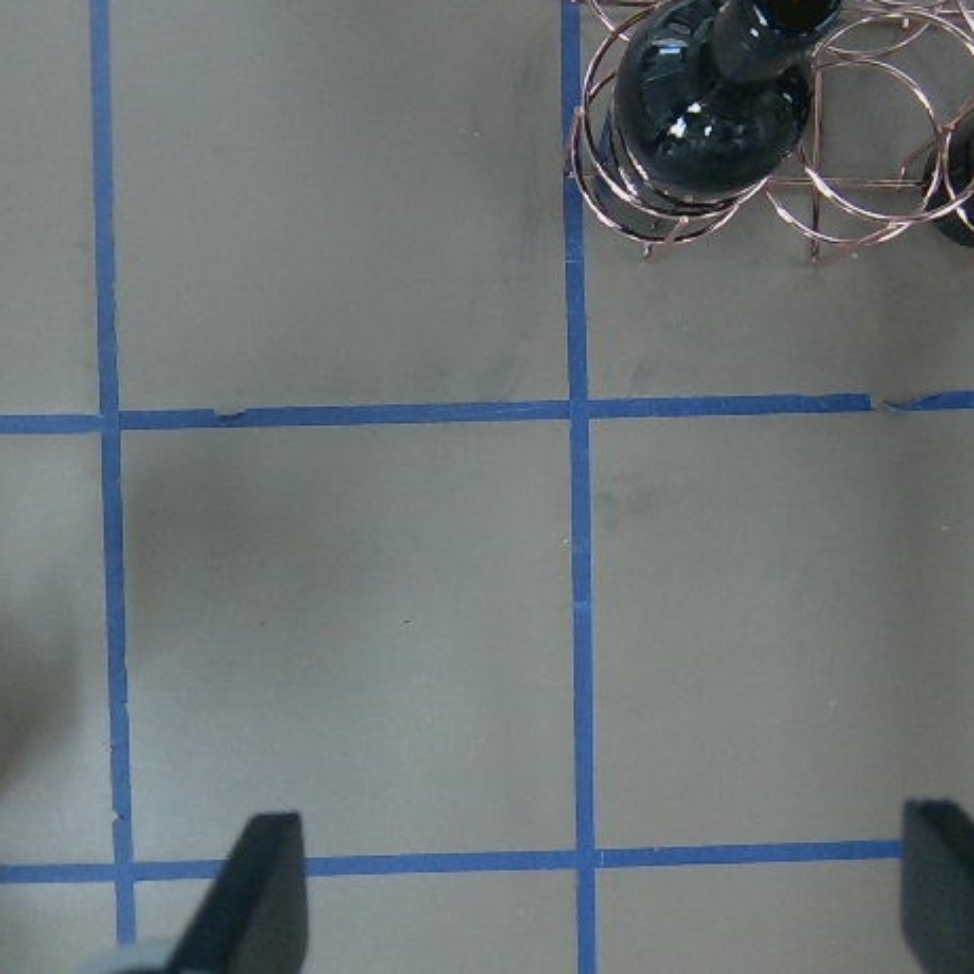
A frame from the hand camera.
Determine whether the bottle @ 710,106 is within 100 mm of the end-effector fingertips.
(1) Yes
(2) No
(2) No
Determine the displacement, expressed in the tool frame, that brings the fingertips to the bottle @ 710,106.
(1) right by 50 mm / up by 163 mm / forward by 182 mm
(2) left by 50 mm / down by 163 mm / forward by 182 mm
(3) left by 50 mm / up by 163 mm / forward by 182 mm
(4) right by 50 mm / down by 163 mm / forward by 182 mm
(1) right by 50 mm / up by 163 mm / forward by 182 mm
